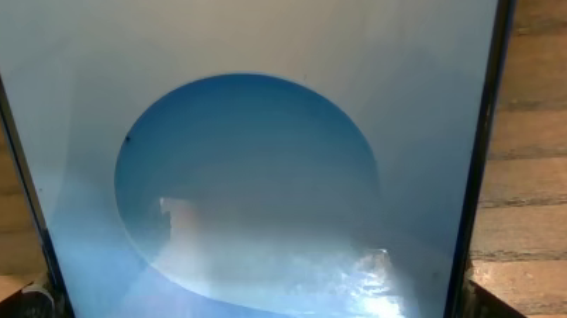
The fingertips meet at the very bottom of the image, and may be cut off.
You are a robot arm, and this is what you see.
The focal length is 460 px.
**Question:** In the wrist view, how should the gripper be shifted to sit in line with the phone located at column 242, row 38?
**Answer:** left: 0.1 in and up: 2.2 in

